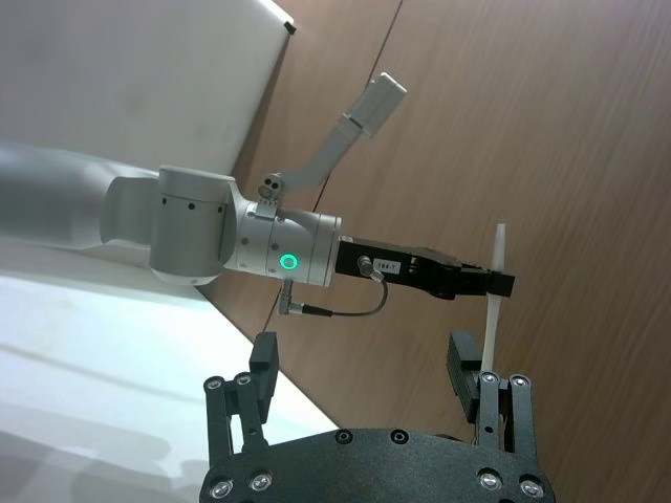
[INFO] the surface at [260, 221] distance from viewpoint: 0.310 m.
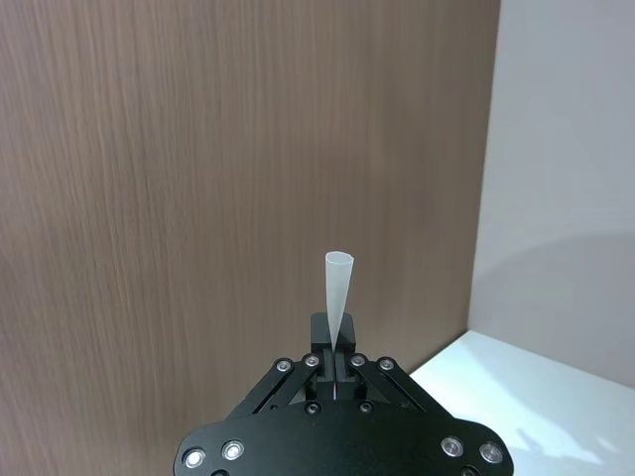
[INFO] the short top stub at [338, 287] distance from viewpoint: 0.154 m.
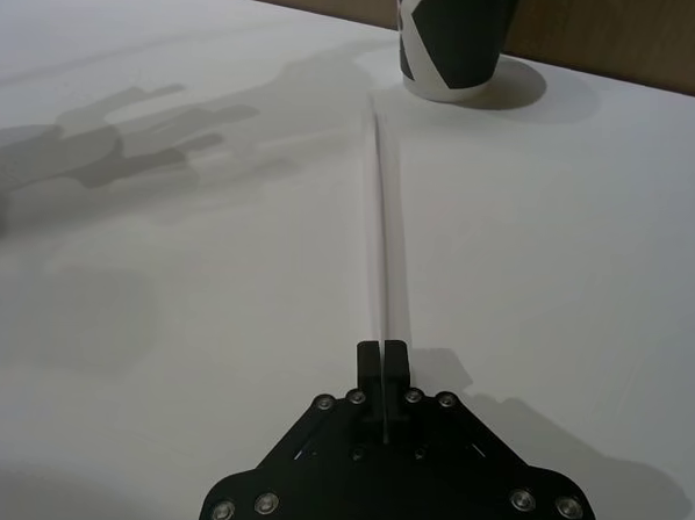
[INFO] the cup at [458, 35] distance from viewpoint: 0.280 m.
